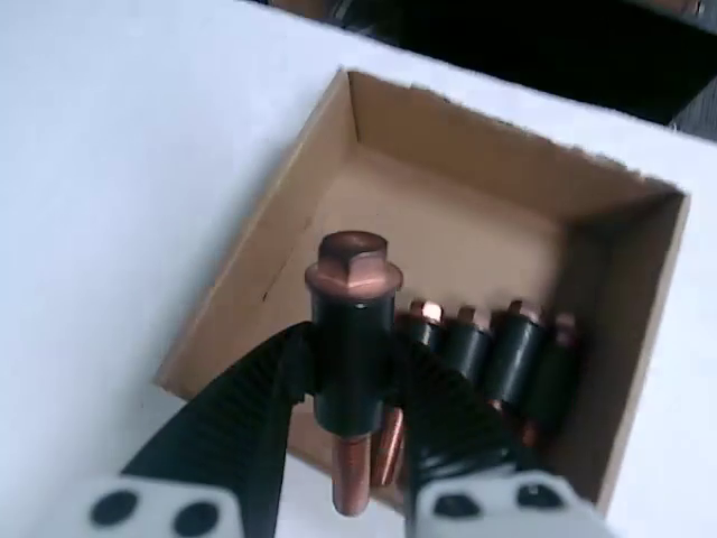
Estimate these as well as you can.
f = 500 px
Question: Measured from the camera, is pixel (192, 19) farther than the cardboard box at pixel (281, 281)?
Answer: Yep.

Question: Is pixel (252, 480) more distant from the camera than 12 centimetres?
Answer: Nope.

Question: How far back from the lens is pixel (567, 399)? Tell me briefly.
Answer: 21.4 centimetres or so.

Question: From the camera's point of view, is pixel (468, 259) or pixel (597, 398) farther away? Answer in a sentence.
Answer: Pixel (468, 259) is further away.

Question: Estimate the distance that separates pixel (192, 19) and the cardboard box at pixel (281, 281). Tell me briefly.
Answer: Close to 21.0 centimetres.

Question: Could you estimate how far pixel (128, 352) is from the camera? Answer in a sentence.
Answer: Its depth is about 25.7 centimetres.

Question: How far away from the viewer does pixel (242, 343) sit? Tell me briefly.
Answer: Around 24.6 centimetres.

